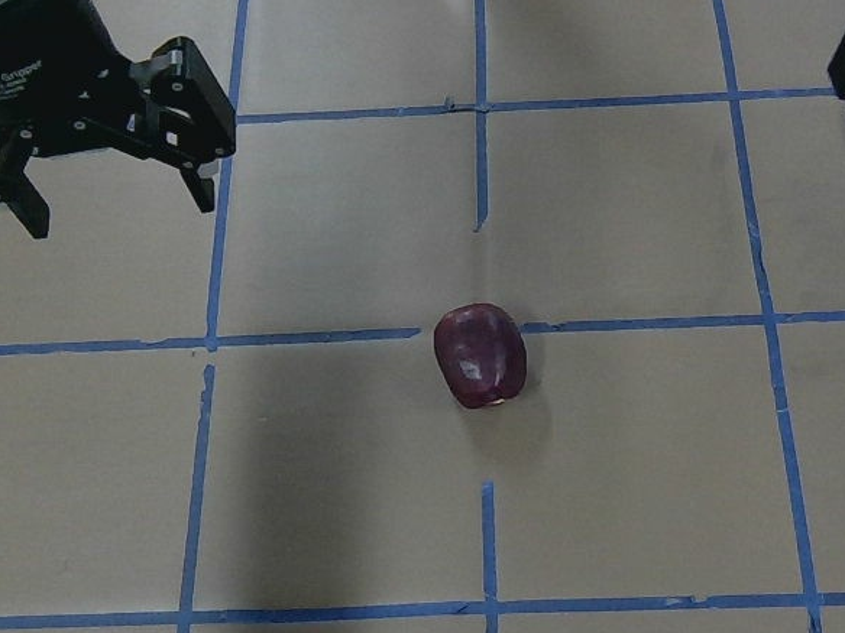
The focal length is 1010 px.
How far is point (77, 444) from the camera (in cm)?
86.0
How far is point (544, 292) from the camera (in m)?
0.897
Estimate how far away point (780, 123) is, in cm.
95.2
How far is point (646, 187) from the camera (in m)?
0.939
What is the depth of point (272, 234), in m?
0.940
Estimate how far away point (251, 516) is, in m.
0.828
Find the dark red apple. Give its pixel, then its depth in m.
(479, 349), 0.802 m
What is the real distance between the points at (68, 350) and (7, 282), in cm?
10.2
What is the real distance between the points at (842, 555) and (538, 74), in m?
0.526
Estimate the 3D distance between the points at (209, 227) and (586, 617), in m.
0.490
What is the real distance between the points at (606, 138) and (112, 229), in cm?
47.3
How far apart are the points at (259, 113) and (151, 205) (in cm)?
14.0
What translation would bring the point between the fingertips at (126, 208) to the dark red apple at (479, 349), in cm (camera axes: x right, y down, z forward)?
19.7, 7.7, 25.0
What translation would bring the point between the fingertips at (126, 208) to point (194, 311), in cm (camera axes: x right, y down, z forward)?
-5.7, 4.4, 35.6
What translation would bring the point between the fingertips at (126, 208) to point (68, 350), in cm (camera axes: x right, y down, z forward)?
-16.6, 7.9, 34.5
